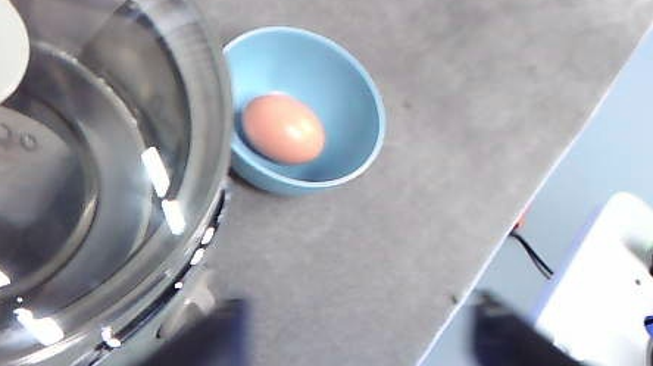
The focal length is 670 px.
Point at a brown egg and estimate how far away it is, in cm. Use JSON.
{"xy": [283, 130], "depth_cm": 44.4}
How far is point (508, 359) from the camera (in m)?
0.10
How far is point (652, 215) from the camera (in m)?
0.58
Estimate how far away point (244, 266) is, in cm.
42.7
